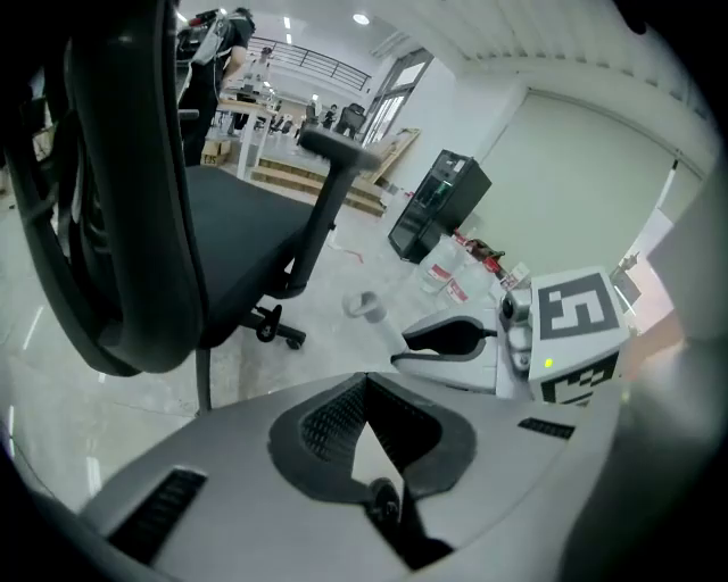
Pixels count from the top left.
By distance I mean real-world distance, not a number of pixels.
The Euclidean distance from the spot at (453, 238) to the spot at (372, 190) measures 2.15 meters.
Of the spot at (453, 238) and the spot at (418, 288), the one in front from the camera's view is the spot at (453, 238).
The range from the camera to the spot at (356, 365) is 0.75 meters.
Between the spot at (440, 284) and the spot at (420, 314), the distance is 0.41 meters.
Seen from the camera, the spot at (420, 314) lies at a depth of 1.27 meters.
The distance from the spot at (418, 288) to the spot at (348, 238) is 0.82 meters.
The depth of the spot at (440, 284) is 1.48 meters.
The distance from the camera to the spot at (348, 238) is 1.63 meters.
